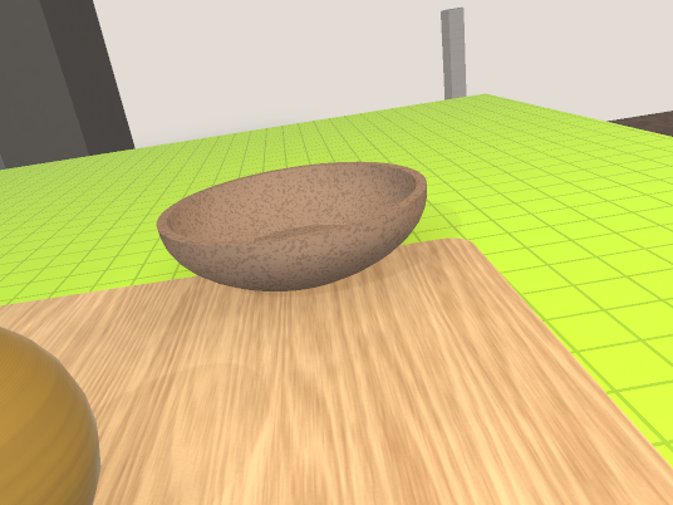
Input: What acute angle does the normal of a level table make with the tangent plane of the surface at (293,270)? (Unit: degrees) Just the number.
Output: 29
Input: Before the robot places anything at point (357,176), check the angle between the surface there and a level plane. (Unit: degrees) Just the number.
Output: 78
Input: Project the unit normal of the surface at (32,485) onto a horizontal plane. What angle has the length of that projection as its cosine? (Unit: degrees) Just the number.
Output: 13
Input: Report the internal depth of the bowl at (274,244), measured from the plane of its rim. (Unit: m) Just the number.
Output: 0.03
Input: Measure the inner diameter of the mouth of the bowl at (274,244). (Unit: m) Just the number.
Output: 0.12
